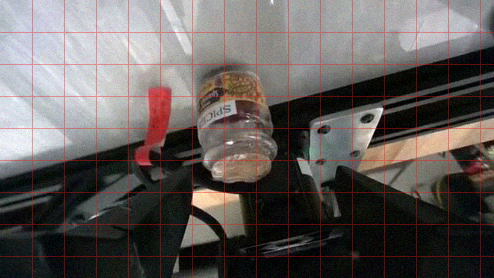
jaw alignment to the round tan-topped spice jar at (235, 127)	15 mm left and 17 mm up
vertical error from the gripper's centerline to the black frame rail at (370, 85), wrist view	28 mm up
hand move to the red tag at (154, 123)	65 mm left, 11 mm up and 48 mm forward
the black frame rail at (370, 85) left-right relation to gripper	Right
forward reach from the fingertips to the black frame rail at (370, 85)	80 mm
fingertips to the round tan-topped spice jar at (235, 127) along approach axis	20 mm
